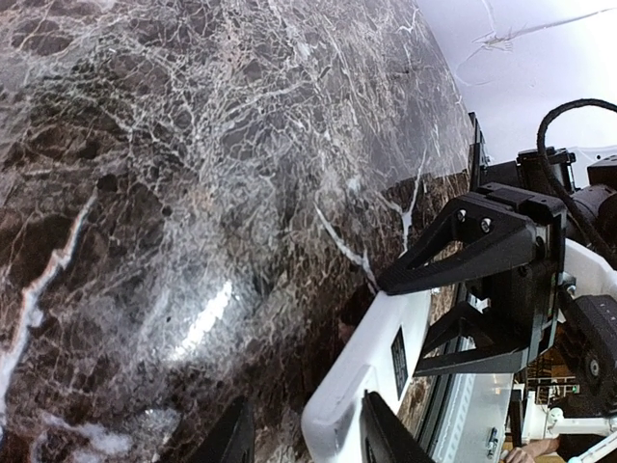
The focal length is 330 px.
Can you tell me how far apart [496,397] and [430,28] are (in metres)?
0.643

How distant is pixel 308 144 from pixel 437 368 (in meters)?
0.139

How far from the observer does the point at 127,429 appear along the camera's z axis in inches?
2.94

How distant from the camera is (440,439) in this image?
23.4 centimetres

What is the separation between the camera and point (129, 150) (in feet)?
0.292

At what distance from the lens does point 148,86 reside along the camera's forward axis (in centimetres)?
9.5

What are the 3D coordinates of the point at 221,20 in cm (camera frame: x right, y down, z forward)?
(-3.5, -9.3, 12.2)

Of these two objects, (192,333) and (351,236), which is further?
(351,236)

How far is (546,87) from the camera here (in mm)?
464

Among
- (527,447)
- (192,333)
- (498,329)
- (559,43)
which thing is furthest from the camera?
(527,447)

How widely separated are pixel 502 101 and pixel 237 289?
651mm

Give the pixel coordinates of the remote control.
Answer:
(371, 387)

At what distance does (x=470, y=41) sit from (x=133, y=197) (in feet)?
2.057

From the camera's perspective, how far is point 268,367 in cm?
11.8

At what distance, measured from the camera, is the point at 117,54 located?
0.087 meters

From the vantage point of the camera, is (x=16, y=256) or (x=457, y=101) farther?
(x=457, y=101)

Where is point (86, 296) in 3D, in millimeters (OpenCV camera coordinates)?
(-57, 17, 75)

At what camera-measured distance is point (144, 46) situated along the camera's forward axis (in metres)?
0.094
